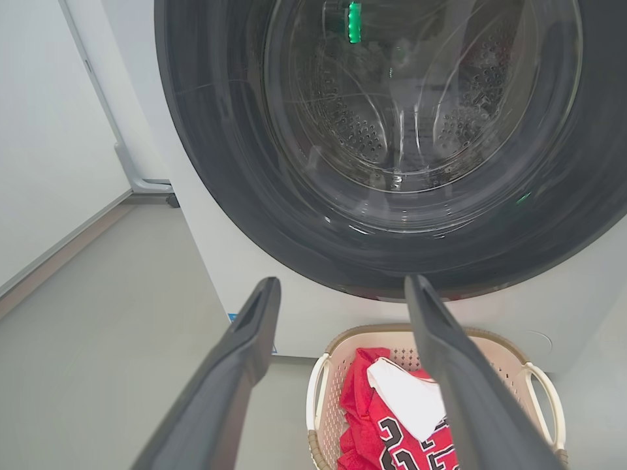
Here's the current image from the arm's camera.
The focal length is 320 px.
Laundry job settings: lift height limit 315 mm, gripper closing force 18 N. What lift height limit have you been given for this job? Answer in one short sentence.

The lift height limit is 315 mm.

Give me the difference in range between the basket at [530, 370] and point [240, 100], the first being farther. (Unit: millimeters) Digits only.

52

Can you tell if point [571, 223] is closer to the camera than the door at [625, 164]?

no

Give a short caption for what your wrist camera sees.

Gripper above a laundry basket by a washer

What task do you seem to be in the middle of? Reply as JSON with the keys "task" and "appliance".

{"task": "doing laundry", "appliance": "front-loading washing machine"}

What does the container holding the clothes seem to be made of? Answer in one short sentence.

It seems to be made of plastic.

